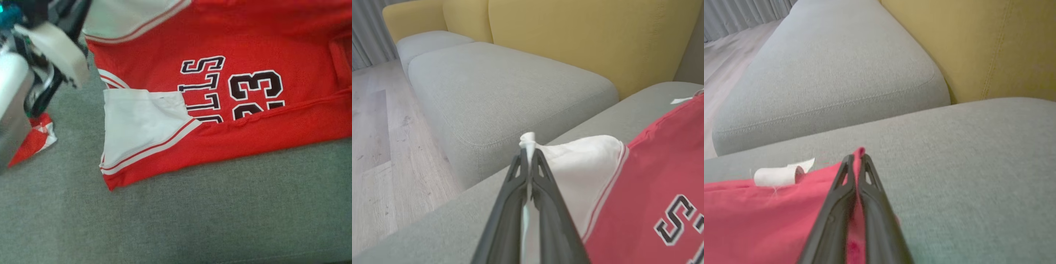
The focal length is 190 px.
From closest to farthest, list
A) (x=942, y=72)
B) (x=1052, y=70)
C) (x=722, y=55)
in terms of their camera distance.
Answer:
(x=1052, y=70), (x=942, y=72), (x=722, y=55)

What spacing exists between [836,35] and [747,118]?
35.9cm

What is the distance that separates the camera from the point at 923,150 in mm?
223

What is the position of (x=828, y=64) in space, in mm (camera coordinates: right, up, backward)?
(-121, 156, -445)

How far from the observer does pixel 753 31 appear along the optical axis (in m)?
2.571

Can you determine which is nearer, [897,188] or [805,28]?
[897,188]

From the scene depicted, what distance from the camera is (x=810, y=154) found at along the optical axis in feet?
0.783

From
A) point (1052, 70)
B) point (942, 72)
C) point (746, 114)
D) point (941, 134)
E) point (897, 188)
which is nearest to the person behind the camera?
point (897, 188)

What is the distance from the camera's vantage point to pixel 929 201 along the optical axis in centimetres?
17.3

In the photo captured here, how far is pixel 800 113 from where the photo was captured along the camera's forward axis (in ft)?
1.237

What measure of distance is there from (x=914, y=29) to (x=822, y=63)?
0.339m

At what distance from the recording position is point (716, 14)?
2.593 metres

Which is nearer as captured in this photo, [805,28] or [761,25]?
[805,28]

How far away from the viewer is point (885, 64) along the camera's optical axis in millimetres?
427

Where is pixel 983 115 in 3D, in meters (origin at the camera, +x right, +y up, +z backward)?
(0.134, 0.022, -0.270)

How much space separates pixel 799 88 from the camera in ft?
1.326

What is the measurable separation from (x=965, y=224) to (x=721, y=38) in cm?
391.3

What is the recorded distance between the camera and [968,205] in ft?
0.550

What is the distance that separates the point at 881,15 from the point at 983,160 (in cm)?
66.2

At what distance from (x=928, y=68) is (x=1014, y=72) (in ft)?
0.490

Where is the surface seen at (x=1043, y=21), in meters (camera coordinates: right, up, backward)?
(0.228, 0.154, -0.297)

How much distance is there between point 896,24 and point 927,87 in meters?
0.330

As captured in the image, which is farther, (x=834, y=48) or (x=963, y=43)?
(x=834, y=48)
